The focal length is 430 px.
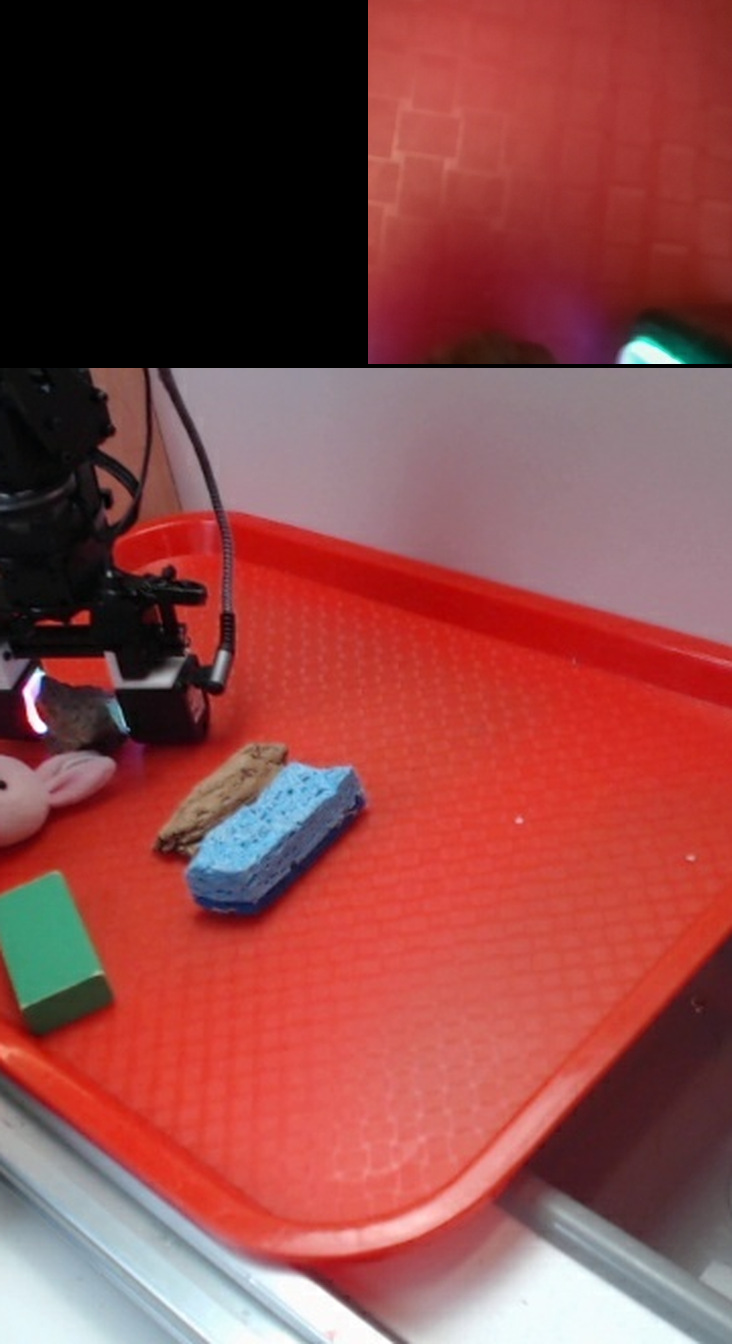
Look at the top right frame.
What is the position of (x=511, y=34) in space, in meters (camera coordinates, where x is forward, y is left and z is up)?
(0.086, 0.007, 0.029)

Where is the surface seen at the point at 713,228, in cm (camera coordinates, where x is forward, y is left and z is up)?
(9.2, -3.3, -0.9)

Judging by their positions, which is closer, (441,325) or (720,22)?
(441,325)

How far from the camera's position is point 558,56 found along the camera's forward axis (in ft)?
0.290

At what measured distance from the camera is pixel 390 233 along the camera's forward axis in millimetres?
76

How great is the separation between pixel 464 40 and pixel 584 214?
4.1 centimetres

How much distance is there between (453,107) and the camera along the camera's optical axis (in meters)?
0.082

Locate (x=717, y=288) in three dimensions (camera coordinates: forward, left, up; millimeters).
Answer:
(91, -34, -22)

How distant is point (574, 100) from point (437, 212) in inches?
1.37

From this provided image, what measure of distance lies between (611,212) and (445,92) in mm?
40

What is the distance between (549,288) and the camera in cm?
8.3

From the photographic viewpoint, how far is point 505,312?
80mm

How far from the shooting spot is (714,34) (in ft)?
0.320

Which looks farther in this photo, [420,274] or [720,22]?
[720,22]

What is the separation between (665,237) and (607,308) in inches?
0.73

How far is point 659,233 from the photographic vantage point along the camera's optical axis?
0.294 ft

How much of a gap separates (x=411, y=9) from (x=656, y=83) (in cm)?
5.1

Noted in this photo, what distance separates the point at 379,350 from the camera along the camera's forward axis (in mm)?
73

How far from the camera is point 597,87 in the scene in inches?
3.53

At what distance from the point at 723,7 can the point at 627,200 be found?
4.8 centimetres
